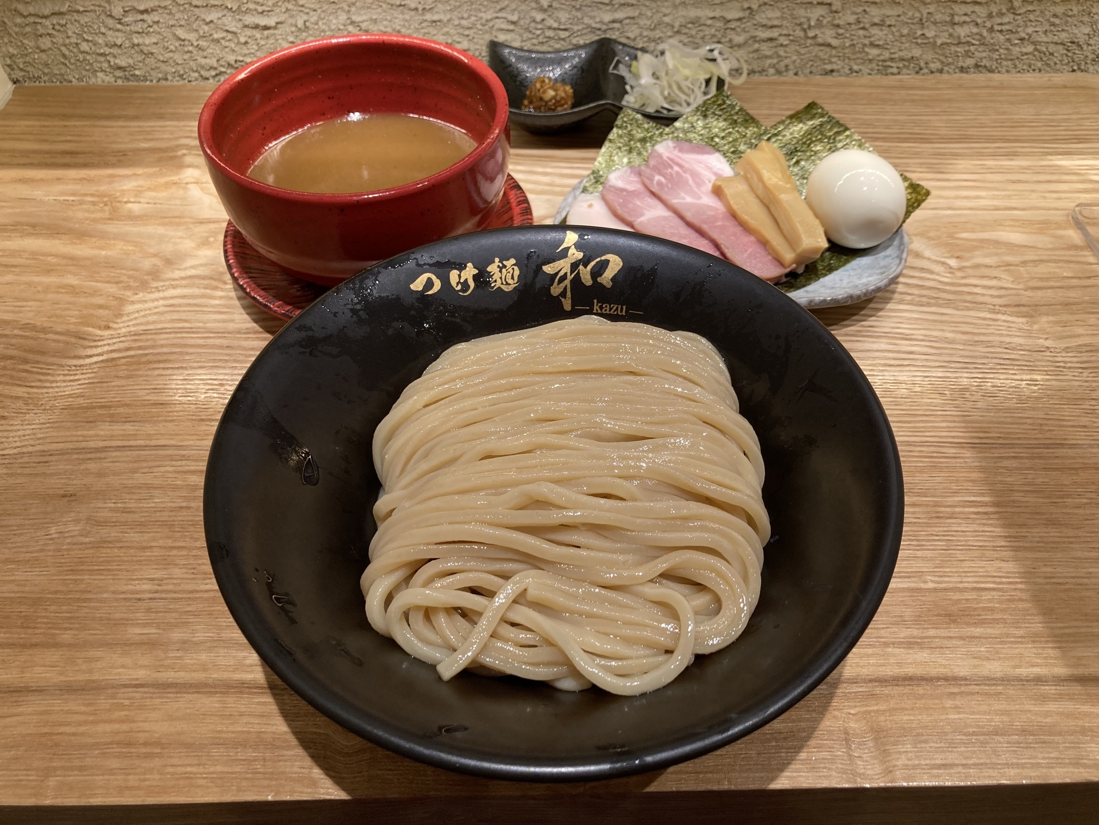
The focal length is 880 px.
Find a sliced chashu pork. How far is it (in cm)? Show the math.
Position in the image: (701, 205)
Edge pixels: (655, 145), (773, 279)
Size in pixels = sqrt((773 - 655)**2 + (279 - 145)**2) = 179 px
True size ~ 8.9 cm
Distance = focal length * true size / size in pixels = 880 * 8.9 / 179 = 43.8 cm
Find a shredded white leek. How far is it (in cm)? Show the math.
Position in the image: (678, 76)
Edge pixels: (625, 86), (744, 64)
Size in pixels = sqrt((744 - 625)**2 + (86 - 64)**2) = 121 px
True size ~ 7.1 cm
Distance = focal length * true size / size in pixels = 880 * 7.1 / 121 = 51.6 cm
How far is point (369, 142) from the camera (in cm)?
39.5
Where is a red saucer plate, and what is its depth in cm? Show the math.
Position in the image: (303, 291)
Edge pixels: (235, 283), (530, 206)
Size in pixels = sqrt((530 - 235)**2 + (283 - 206)**2) = 305 px
True size ~ 13.4 cm
Distance = focal length * true size / size in pixels = 880 * 13.4 / 305 = 38.7 cm
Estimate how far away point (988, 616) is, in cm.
31.4
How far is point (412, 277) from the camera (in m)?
0.331
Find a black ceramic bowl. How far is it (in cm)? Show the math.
Position in the image: (329, 496)
Edge pixels: (204, 502), (901, 502)
Size in pixels = 901 - 204 = 697 px
True size ~ 22.6 cm
Distance = focal length * true size / size in pixels = 880 * 22.6 / 697 = 28.5 cm
